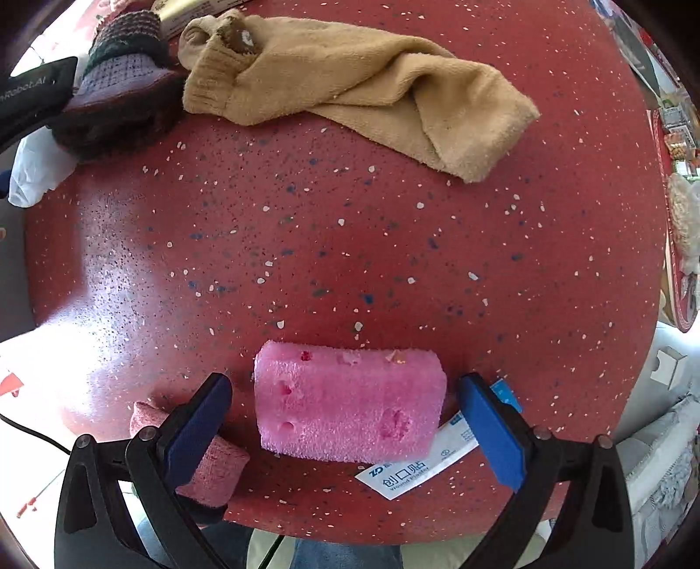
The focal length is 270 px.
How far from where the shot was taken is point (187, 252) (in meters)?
0.11

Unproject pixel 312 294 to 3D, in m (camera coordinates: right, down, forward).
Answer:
(-0.012, -0.002, 0.106)

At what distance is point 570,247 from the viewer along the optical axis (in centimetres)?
9.7

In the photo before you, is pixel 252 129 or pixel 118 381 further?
pixel 118 381

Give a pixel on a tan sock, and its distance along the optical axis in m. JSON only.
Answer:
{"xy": [359, 91], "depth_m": 0.085}

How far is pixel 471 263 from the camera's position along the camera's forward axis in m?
0.10

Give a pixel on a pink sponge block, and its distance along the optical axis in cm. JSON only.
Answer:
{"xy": [350, 402], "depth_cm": 9.0}

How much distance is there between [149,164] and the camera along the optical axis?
9.9 centimetres

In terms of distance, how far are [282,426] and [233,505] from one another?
10.8cm

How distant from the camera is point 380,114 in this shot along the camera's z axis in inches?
3.54

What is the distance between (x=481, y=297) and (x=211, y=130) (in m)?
0.14

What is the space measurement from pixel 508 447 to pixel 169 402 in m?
0.16

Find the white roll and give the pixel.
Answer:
[34,174]

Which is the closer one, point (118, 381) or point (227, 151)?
point (227, 151)

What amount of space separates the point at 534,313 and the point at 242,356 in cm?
13.6

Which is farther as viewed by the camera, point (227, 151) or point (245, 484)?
point (245, 484)

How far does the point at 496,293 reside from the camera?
0.337ft

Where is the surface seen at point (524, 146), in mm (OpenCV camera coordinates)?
(85, -72, 91)

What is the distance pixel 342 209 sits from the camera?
10.0 centimetres

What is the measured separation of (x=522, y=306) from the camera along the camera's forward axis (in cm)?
10.3
